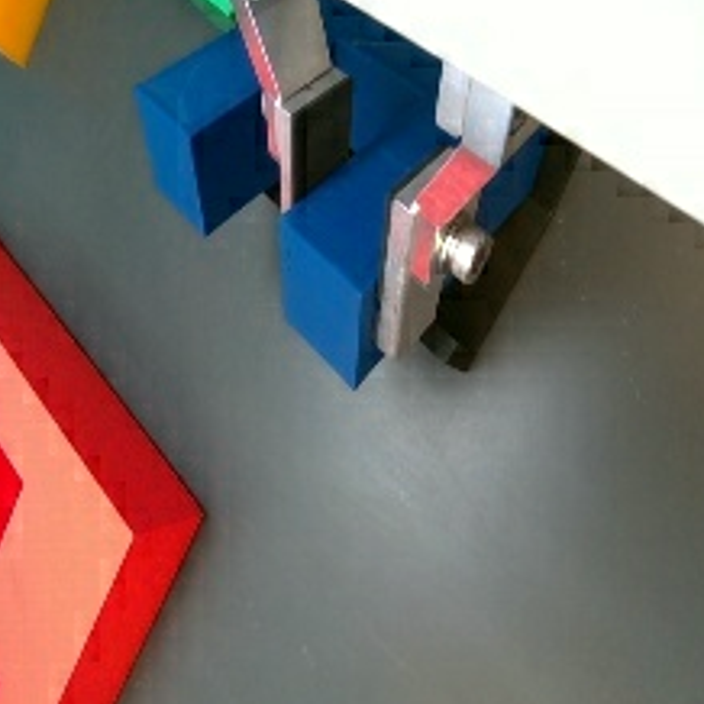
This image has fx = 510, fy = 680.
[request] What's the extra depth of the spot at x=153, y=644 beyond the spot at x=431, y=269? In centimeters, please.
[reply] Looks like 13.8cm.
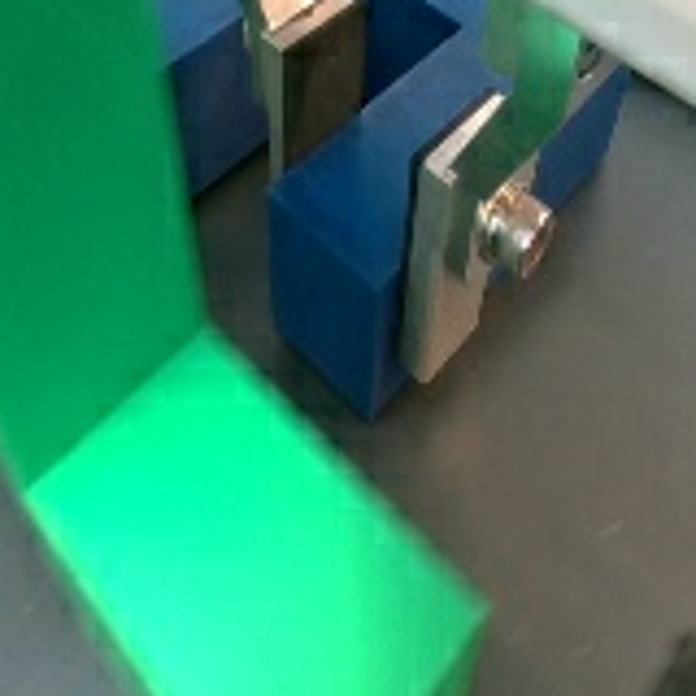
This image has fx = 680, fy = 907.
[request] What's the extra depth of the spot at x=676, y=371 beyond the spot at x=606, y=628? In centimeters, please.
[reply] Looks like 3.2cm.
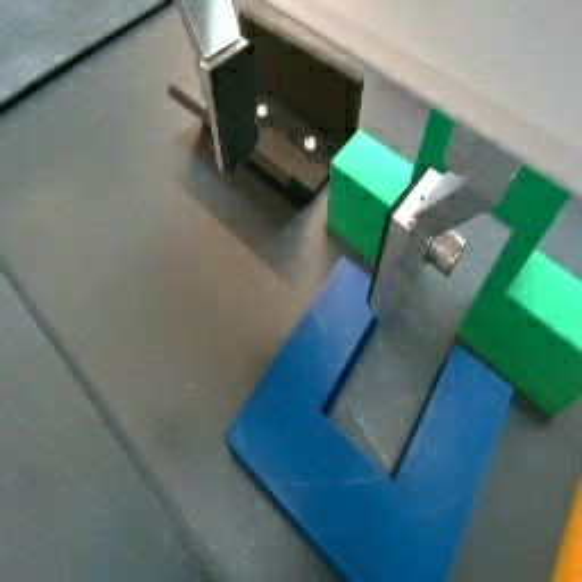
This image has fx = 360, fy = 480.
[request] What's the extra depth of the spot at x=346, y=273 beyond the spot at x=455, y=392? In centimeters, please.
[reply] Looks like 3.0cm.
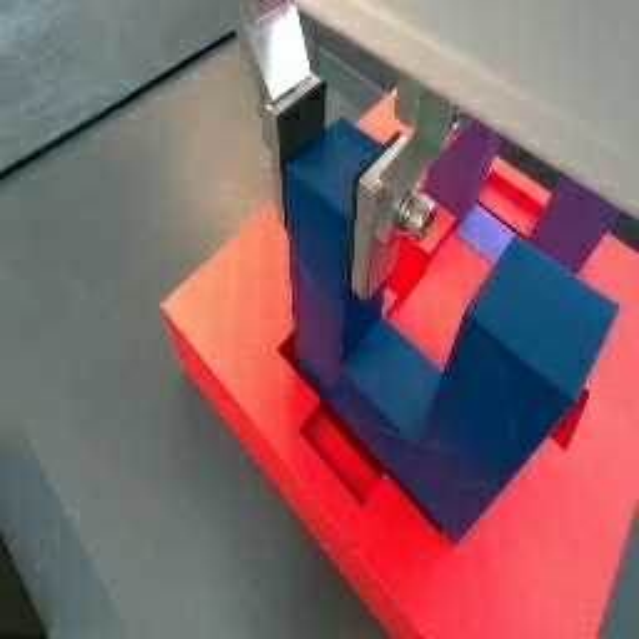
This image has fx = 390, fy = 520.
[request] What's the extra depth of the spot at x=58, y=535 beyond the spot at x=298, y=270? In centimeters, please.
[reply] Looks like 5.4cm.
